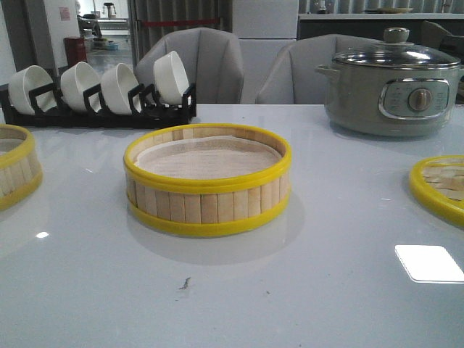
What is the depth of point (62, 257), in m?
0.374
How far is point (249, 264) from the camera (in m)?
0.365
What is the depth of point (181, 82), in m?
0.828
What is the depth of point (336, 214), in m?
0.448
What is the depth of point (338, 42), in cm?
111.8
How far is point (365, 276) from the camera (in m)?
0.345
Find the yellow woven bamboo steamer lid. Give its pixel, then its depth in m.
(438, 182), 0.471 m
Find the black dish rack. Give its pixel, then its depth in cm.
(143, 113), 75.5 cm
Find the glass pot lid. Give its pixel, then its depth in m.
(396, 50), 0.698 m
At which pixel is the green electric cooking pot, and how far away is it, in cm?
(414, 100), 62.4 cm
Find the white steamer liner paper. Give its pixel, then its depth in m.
(205, 157), 0.546 m
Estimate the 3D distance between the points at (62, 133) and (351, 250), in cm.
63.9
